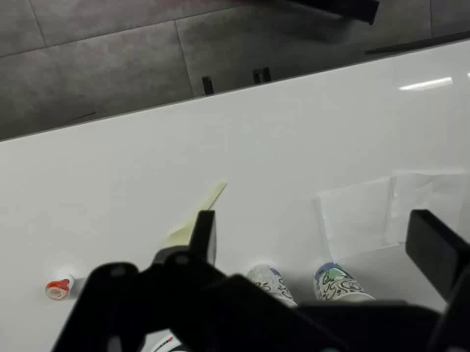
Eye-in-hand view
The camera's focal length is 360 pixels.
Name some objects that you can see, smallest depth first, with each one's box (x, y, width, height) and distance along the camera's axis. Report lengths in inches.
1. patterned paper cup: [313, 263, 62, 39], 20.8 in
2. white paper napkin: [318, 172, 151, 88], 22.7 in

